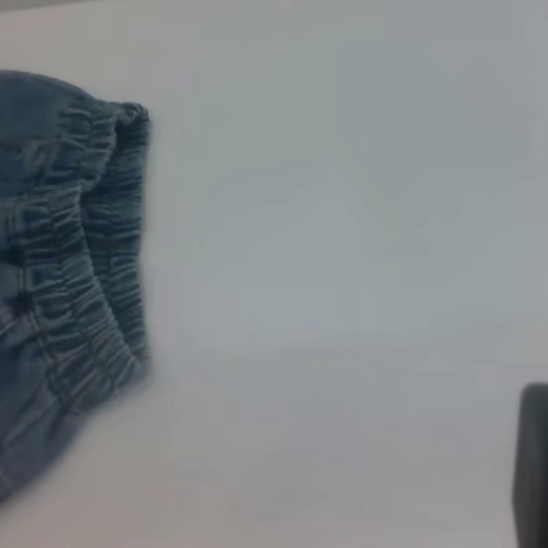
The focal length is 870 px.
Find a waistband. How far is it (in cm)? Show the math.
Position in the image: (93, 247)
Edges: (22, 254), (136, 254)
Apparent size = 136 - 22 = 114 px
Real size: about 7.1 cm
Depth = focal length * real size / apparent size = 870 * 7.1 / 114 = 54.2 cm
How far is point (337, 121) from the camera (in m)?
0.61
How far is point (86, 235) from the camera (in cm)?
55.3
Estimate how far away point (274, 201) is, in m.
0.57
